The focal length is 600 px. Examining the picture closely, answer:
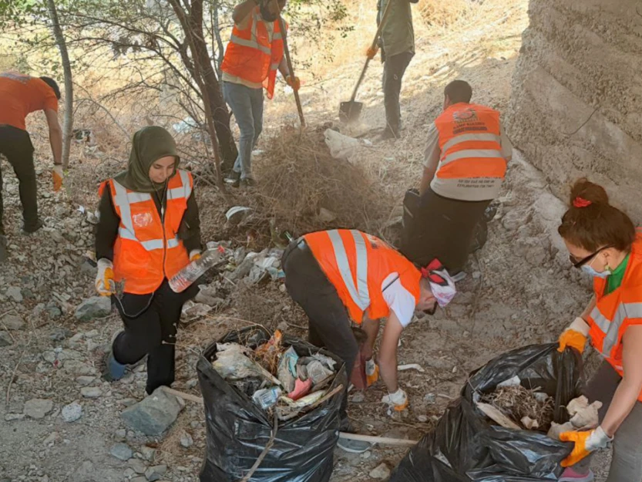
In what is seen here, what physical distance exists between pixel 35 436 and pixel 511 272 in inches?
101

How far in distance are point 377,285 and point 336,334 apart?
31 centimetres

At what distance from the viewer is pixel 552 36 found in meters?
3.59

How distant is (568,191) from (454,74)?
3.72 m

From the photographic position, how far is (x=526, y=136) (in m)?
3.83

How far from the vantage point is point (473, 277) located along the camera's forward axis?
3609 mm

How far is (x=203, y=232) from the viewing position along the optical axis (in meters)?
4.26

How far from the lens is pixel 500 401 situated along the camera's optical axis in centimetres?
202

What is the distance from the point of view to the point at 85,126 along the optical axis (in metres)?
6.25

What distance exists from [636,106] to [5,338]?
3.34 m

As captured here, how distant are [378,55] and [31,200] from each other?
6.54 metres

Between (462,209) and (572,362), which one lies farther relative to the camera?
(462,209)

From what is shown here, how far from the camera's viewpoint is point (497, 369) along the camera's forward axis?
2.10m

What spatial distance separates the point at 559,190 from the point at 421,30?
19.7ft

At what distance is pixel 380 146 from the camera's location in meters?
5.44

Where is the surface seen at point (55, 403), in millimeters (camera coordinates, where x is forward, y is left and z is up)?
(2756, 1202, -738)

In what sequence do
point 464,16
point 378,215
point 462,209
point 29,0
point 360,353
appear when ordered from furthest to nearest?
point 464,16 → point 29,0 → point 378,215 → point 462,209 → point 360,353

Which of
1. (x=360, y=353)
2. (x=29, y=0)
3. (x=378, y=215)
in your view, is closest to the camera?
(x=360, y=353)

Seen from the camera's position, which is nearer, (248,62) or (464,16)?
(248,62)

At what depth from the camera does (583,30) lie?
325cm

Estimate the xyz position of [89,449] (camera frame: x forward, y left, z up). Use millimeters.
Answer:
(2529, 964, -869)

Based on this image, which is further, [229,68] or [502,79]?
[502,79]

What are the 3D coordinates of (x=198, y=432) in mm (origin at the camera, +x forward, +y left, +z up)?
(2629, 534, -835)
